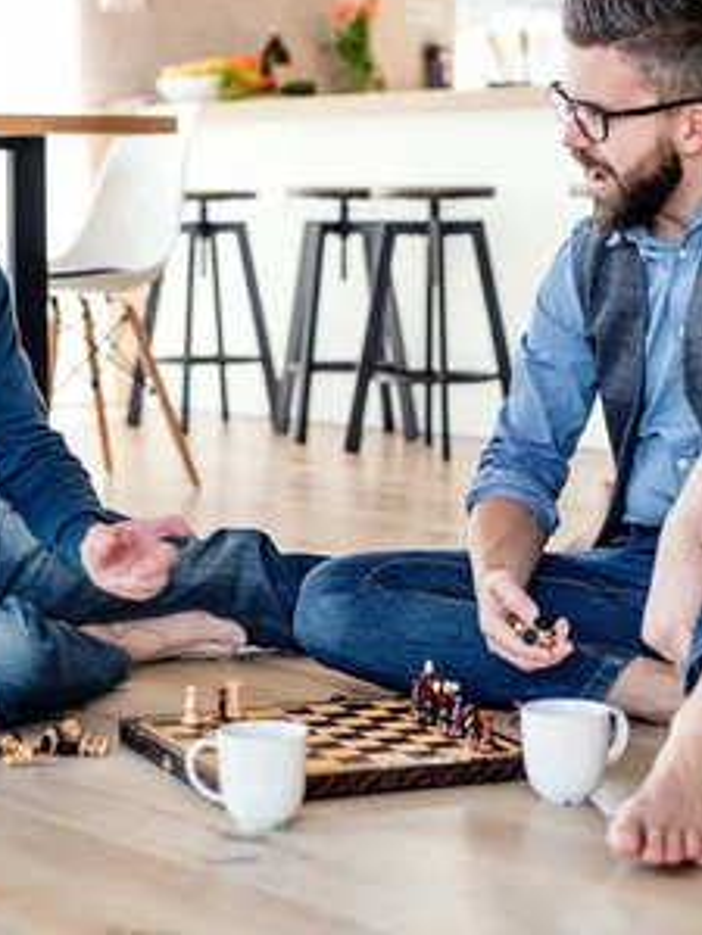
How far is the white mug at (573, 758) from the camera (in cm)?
229.7
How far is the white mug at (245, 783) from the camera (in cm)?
218.8
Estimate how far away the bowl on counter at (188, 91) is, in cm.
709.4
